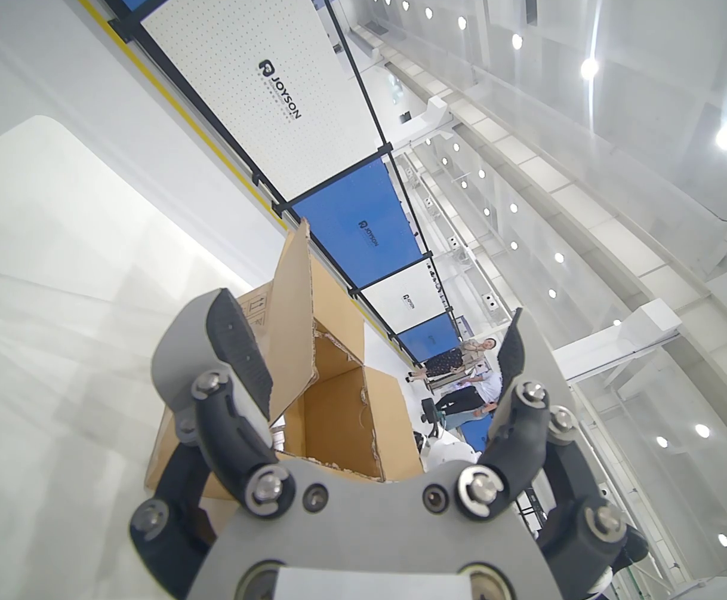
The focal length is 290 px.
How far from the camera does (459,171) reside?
743.9 centimetres

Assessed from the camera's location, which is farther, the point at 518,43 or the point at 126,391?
the point at 518,43

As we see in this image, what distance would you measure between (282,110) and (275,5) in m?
0.57

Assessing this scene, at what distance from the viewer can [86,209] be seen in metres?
0.37

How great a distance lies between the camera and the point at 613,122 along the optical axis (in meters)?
3.69

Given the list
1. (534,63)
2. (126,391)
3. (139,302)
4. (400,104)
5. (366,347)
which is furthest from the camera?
(400,104)

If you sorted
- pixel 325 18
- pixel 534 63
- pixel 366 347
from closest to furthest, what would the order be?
1. pixel 325 18
2. pixel 366 347
3. pixel 534 63

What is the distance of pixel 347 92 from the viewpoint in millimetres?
1997

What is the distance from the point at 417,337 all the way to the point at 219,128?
12.469 ft

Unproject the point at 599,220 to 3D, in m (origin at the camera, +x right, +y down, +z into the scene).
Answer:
(4.024, -1.358, 4.545)

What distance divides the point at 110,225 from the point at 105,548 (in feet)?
1.26

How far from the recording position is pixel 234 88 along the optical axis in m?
1.84

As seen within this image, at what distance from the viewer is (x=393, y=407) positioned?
0.64 m

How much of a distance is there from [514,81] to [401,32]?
4.19 m

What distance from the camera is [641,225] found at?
159.87 inches

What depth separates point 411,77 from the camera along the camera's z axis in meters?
6.95

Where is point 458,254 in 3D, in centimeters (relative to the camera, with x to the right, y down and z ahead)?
(238.2, -114.1, 706.6)

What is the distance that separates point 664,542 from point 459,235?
7515 millimetres

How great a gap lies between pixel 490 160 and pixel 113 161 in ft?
22.47

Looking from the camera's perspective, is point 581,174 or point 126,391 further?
point 581,174

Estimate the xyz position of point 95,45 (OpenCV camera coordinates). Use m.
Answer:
(-1.366, -1.288, 1.313)

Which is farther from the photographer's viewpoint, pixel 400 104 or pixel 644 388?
pixel 400 104

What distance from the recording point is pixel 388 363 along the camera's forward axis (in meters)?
3.88
